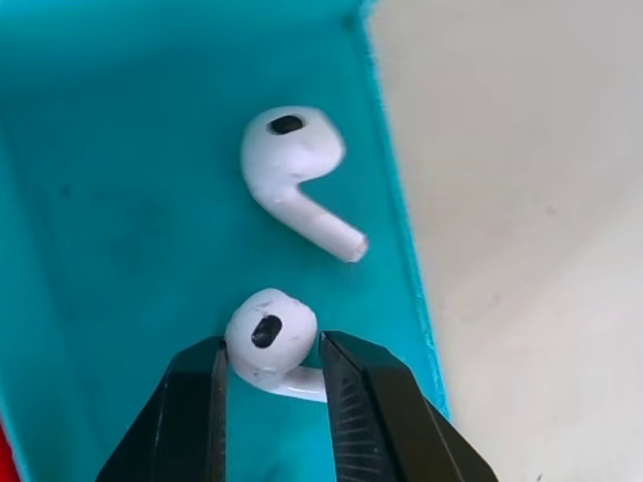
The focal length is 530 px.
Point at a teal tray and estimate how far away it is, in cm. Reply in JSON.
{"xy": [74, 115], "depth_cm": 10.0}
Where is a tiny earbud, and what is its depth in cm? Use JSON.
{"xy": [270, 334], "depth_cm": 9.7}
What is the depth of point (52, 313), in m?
0.10
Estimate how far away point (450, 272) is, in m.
0.12
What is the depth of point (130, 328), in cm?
10.5
